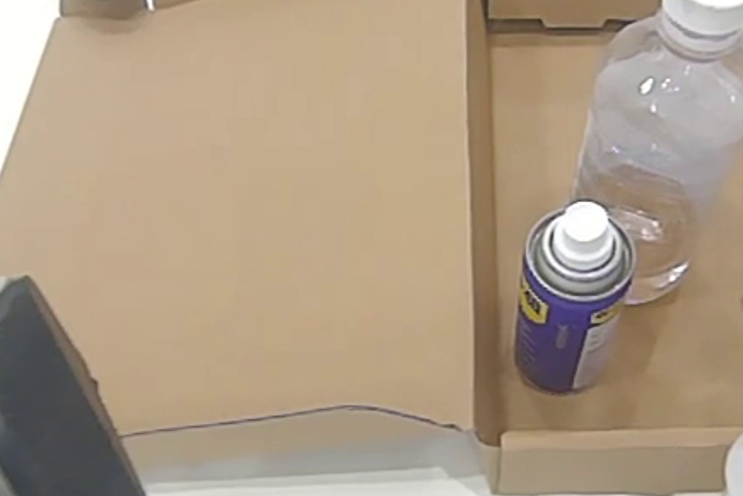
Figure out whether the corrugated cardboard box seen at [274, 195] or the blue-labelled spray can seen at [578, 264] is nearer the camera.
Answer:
the blue-labelled spray can
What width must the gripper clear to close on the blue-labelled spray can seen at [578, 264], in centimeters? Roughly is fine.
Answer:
about 4cm
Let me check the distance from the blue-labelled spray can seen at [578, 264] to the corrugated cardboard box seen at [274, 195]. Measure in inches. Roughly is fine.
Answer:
about 7in
